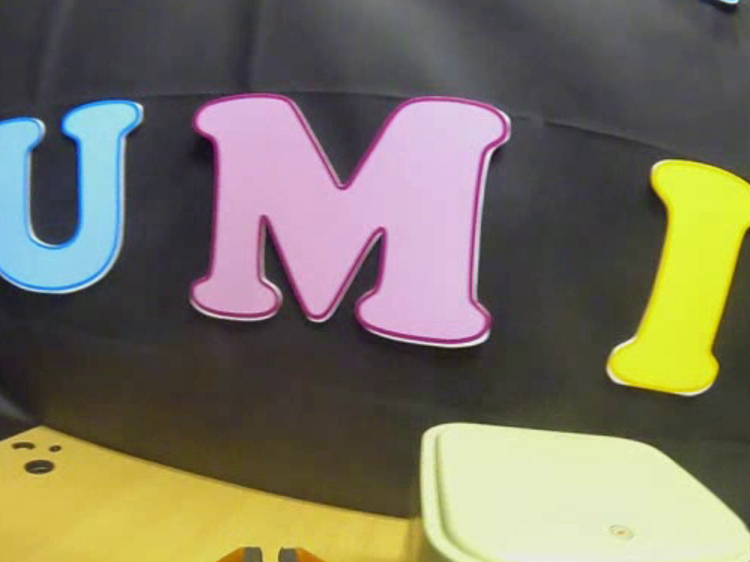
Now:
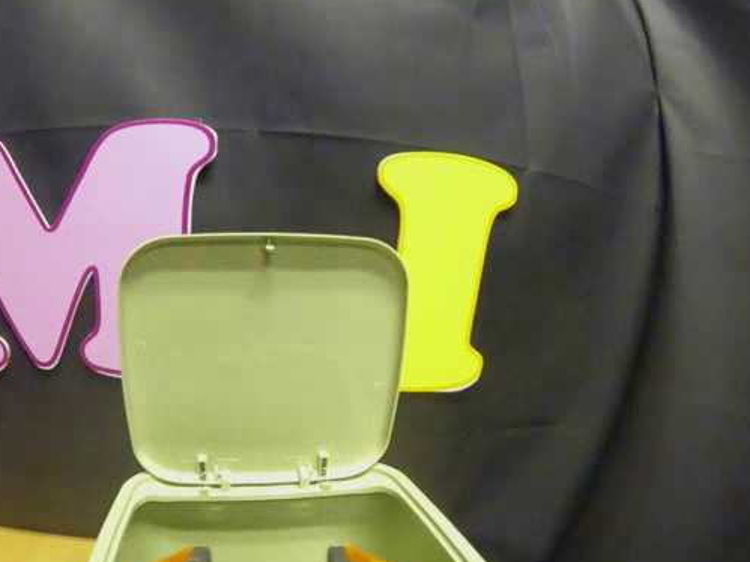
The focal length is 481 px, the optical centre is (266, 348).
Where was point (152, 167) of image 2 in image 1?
[447, 142]
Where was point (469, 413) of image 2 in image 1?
[688, 420]
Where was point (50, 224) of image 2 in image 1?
[342, 183]
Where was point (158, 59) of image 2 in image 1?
[441, 41]
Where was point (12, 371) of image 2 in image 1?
[279, 321]
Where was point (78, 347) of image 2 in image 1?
[355, 304]
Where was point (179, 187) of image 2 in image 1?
[473, 163]
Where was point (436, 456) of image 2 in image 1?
hidden
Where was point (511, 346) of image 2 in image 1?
[739, 359]
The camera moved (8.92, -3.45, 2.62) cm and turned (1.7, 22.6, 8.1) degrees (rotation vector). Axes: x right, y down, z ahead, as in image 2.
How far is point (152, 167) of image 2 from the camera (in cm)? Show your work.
Match in image 1: (447, 142)
Lens distortion: too large to triangulate
Depth by eye ≈ 44.2 cm
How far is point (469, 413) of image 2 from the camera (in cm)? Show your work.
Match in image 1: (688, 420)
Lens distortion: too large to triangulate
Depth by eye ≈ 56.2 cm
